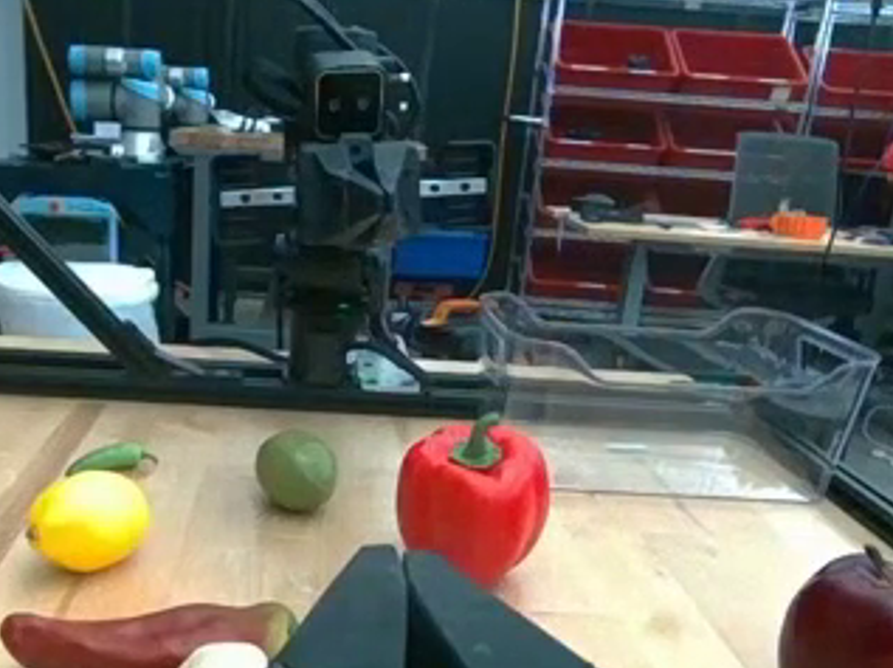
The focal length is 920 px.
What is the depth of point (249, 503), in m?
0.585
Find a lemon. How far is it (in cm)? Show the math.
Location: (91, 511)
Edges: (32, 521), (147, 521)
Size in pixels = 147 - 32 = 115 px
Actual size ≈ 5.9 cm
Depth = focal length × actual size / size in pixels = 920 × 5.9 / 115 = 47.2 cm
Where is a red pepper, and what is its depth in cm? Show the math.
Location: (471, 500)
Edges: (407, 460), (542, 525)
Size in pixels = √((542 - 407)² + (525 - 460)²) = 150 px
Actual size ≈ 7.9 cm
Depth = focal length × actual size / size in pixels = 920 × 7.9 / 150 = 48.5 cm
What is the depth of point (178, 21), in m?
4.062
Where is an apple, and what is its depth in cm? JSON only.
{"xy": [885, 632], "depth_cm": 34.4}
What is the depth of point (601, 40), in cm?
395.2
